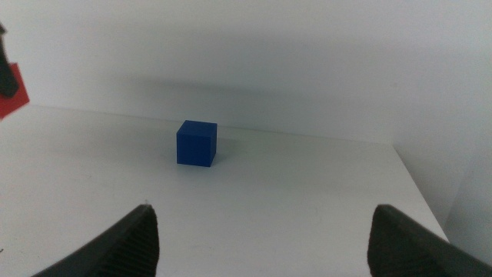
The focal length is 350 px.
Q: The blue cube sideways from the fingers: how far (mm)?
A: Left 79mm
